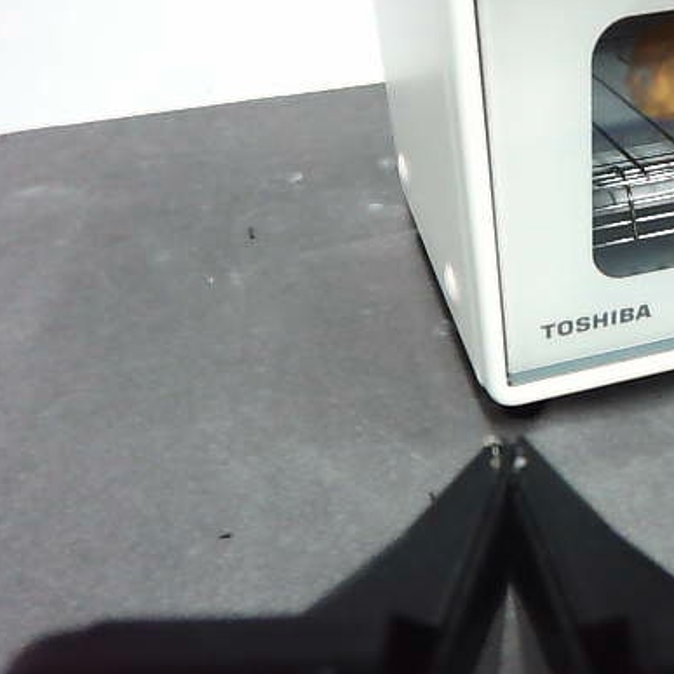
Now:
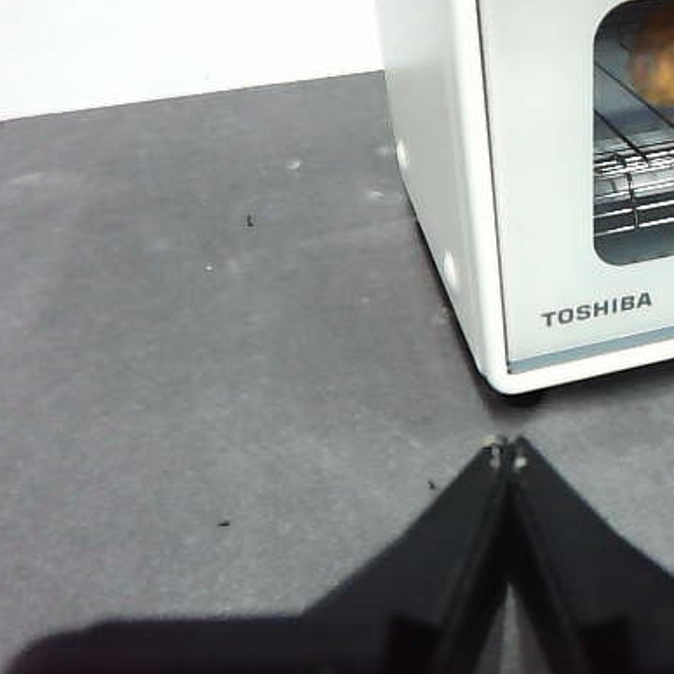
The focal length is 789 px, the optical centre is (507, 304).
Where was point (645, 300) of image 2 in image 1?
[644, 312]
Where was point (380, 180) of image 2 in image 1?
[381, 192]
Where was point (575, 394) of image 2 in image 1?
[575, 406]
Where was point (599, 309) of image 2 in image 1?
[599, 320]
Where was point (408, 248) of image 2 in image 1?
[409, 260]
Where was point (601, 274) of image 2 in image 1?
[601, 286]
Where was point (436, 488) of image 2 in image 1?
[436, 495]
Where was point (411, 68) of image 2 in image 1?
[412, 82]
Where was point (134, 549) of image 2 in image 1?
[136, 561]
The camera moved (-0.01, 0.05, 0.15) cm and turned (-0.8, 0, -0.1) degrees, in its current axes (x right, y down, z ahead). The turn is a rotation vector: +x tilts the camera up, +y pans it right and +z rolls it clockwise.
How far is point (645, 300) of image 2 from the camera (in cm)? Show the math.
Match in image 1: (644, 312)
Lens distortion: small
Without the rotation = (644, 312) rotated by (0.8, 0, 0.1) degrees = (644, 301)
Shift in x = 644 - 645 = -1 px, too small to triangulate
Estimated depth ≈ 28.0 cm
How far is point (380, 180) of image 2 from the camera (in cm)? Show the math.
Match in image 1: (381, 192)
Lens distortion: small
Without the rotation = (381, 192) rotated by (0.8, 0, 0.1) degrees = (381, 181)
Shift in x = 381 - 380 = 1 px, too small to triangulate
Estimated depth ≈ 50.9 cm
